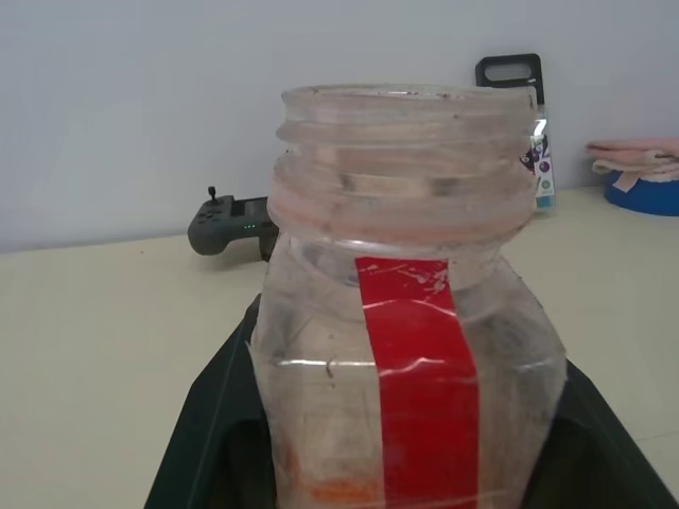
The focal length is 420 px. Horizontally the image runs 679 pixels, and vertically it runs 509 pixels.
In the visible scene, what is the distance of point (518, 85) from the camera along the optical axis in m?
0.535

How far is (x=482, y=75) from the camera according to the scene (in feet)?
1.733

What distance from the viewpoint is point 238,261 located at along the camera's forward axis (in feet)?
1.587

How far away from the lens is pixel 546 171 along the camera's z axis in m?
0.527

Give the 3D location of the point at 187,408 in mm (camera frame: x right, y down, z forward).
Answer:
(-23, 23, 64)

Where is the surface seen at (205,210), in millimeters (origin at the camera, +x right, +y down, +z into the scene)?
(-152, -50, 470)

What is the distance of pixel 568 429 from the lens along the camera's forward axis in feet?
0.214

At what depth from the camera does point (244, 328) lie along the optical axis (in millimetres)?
75

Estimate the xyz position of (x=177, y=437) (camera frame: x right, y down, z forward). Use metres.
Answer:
(-0.023, 0.026, 0.059)

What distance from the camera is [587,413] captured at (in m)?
0.066

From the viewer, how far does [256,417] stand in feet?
0.199

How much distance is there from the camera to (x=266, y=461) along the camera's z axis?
0.208 ft
